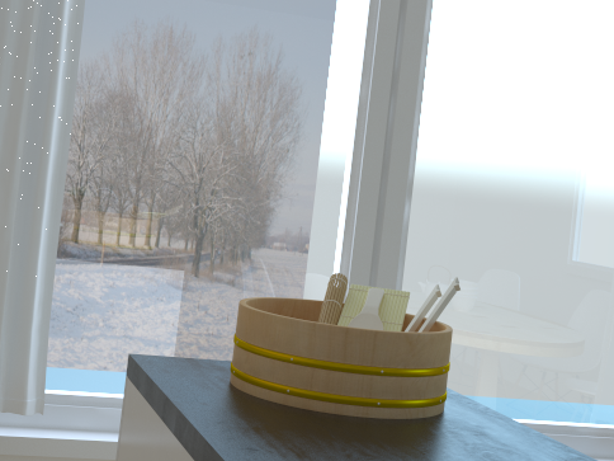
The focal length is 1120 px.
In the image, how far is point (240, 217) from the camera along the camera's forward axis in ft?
11.0

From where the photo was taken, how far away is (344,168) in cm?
344

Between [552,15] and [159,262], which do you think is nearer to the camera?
[159,262]

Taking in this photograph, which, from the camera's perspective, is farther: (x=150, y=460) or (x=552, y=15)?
(x=552, y=15)

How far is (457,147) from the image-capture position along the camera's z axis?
355cm

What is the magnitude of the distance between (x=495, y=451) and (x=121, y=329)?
175 cm

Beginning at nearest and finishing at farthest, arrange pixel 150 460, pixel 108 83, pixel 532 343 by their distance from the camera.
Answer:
1. pixel 150 460
2. pixel 108 83
3. pixel 532 343

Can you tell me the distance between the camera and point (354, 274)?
3.44 m

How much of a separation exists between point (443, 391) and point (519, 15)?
77.0 inches

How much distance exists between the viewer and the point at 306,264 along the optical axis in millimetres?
3423

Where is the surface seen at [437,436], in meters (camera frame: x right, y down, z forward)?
(0.20, 0.31, 1.76)

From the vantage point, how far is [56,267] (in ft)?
10.5

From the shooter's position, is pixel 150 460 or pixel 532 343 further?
pixel 532 343

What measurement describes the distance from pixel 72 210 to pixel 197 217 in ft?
1.19

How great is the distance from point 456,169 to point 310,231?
518mm

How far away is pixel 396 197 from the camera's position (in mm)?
3463

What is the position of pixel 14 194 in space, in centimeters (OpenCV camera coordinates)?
(-77, -9, 294)

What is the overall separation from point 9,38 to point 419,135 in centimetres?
130

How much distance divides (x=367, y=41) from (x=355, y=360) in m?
1.78

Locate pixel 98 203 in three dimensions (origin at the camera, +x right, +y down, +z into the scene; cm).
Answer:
(-60, -8, 321)

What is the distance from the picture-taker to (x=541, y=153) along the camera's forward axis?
365 centimetres

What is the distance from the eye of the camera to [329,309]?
6.90 ft

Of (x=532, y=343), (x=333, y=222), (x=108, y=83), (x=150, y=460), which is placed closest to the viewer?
(x=150, y=460)
